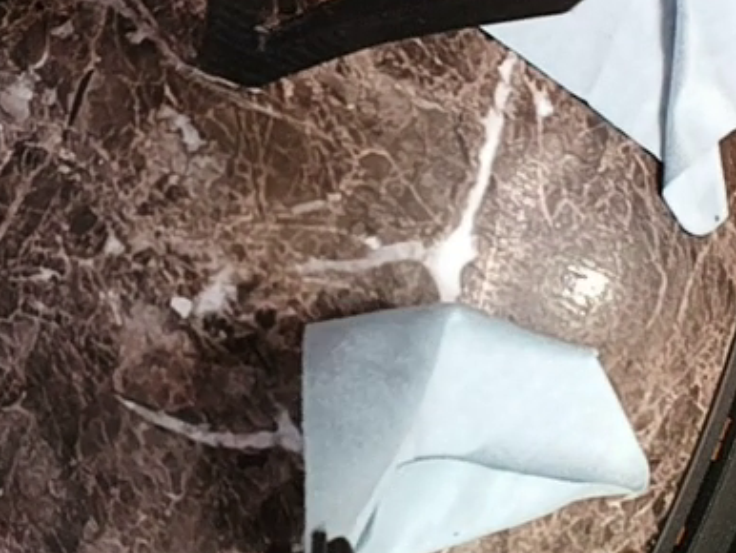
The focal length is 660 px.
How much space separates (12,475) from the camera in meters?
0.160

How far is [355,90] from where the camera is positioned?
0.182m

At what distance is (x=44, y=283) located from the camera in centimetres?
16.3

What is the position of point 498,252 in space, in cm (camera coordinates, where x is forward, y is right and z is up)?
(19.1, 3.9, 0.7)

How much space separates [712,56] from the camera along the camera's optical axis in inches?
8.13

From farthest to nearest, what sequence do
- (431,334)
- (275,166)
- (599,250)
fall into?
1. (599,250)
2. (275,166)
3. (431,334)

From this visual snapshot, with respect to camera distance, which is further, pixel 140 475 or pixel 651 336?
pixel 651 336

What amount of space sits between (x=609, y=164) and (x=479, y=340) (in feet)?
0.271

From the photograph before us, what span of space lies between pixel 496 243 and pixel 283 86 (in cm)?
7.7

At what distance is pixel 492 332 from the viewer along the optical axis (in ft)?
0.531

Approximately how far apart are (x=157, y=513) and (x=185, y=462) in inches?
0.70

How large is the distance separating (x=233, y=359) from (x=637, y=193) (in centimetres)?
13.7

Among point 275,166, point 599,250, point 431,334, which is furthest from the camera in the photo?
point 599,250

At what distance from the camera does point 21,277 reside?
0.162m

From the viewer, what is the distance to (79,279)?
0.542 ft

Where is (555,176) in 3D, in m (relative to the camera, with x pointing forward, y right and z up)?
(0.195, 0.058, 0.030)

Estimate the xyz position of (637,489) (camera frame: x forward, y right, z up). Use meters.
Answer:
(0.195, 0.089, -0.070)

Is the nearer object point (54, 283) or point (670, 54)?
point (54, 283)

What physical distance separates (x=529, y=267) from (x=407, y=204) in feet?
0.138

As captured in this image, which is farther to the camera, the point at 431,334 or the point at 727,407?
the point at 727,407

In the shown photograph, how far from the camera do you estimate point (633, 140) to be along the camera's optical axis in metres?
0.202

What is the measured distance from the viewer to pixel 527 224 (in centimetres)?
19.3

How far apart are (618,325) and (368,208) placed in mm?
89
